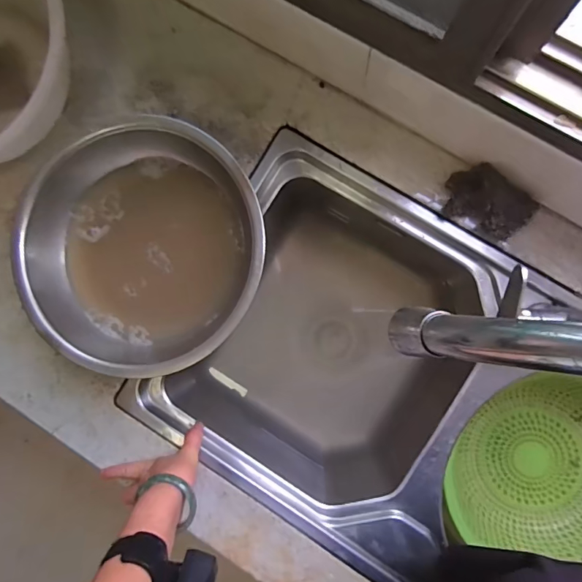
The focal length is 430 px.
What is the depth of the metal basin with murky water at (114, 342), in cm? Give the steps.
Endpoints: (137, 116), (137, 378)
Real span ~ 32.5 cm
Apparent span = 378 - 116 = 262 px
Distance = focal length * real span / apparent span = 430 * 32.5 / 262 = 53.3 cm
